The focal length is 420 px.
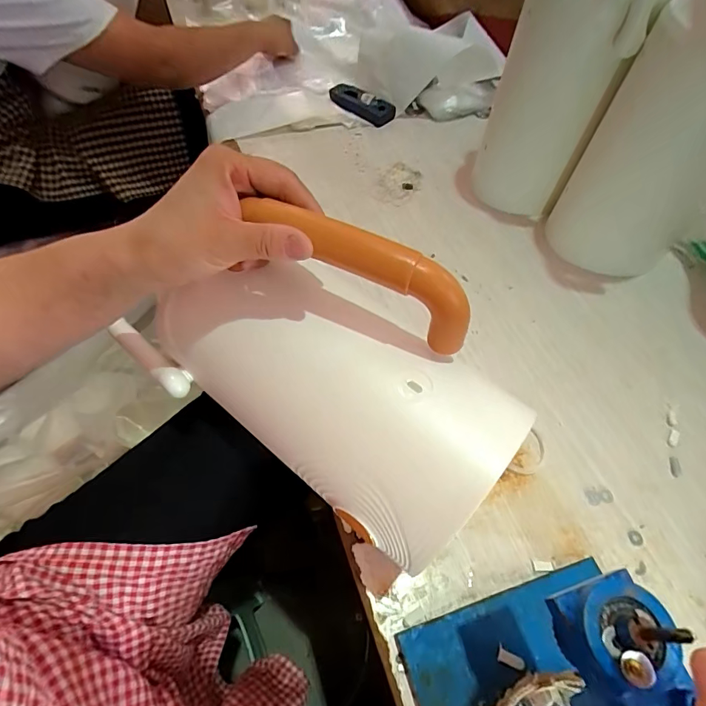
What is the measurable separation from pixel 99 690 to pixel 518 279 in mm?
626

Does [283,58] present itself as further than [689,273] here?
Yes

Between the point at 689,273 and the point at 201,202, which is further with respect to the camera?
the point at 689,273

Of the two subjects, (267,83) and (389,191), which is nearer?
(389,191)

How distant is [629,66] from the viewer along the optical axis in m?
0.474

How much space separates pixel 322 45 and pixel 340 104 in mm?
213

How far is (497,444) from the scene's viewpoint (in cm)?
25.6

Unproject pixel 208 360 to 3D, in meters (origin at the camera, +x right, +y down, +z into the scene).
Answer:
(-0.111, 0.006, 0.322)

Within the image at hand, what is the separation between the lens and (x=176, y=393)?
35.6 centimetres

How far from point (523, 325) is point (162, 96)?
0.832 meters

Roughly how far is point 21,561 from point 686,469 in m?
0.670

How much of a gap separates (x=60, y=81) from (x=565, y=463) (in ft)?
3.325

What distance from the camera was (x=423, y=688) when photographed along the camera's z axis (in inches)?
13.40

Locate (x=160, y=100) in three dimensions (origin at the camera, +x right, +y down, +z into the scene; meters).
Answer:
(-0.393, -0.514, 0.854)

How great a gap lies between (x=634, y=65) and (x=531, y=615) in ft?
1.882

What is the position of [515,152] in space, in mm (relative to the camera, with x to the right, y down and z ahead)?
(234, -289, 604)

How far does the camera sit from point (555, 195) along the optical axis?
623mm

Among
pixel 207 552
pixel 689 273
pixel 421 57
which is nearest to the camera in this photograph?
pixel 207 552

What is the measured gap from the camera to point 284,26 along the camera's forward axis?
0.896 meters

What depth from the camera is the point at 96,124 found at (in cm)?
82.7

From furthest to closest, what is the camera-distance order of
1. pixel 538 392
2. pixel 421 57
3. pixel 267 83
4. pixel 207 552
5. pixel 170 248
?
pixel 267 83 > pixel 421 57 > pixel 538 392 > pixel 207 552 > pixel 170 248

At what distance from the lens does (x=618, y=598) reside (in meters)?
0.224

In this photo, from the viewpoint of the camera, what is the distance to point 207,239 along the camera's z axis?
25.7cm
